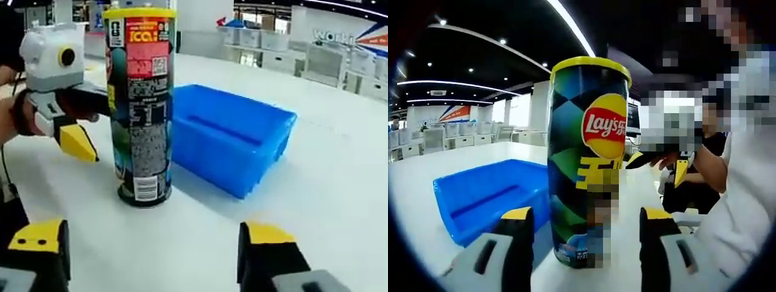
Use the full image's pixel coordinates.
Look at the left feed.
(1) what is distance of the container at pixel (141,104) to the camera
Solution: Roughly 18.7 cm
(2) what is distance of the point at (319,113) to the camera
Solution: Roughly 57.8 cm
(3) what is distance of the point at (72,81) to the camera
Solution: Roughly 25.4 cm
